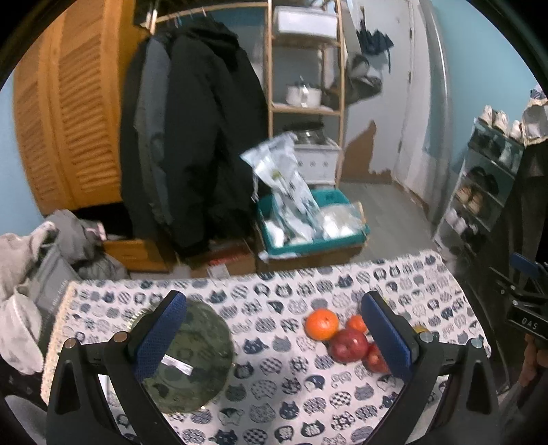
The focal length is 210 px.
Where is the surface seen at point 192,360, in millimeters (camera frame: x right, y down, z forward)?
(-156, 254, 334)

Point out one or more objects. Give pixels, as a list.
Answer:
- dark green glass bowl (192, 363)

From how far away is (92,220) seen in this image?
2.486 ft

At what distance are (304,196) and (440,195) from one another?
122.5 cm

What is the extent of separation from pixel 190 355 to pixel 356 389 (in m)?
0.327

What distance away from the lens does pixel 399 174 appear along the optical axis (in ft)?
5.555

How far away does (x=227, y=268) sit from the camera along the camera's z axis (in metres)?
0.806

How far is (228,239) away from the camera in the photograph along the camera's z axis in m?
0.941

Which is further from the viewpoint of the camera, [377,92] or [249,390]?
[377,92]

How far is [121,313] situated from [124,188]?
39.9 cm

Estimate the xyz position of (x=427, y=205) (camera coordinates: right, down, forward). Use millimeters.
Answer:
(1338, -223, 1441)

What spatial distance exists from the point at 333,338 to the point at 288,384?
0.119 m

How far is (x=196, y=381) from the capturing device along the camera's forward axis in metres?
0.300

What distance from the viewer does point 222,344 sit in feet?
1.159

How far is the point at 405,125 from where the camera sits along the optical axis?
1.438 meters

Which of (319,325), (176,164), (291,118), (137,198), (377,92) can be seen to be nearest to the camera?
(319,325)

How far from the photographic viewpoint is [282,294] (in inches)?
17.78

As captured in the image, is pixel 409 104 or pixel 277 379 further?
pixel 409 104
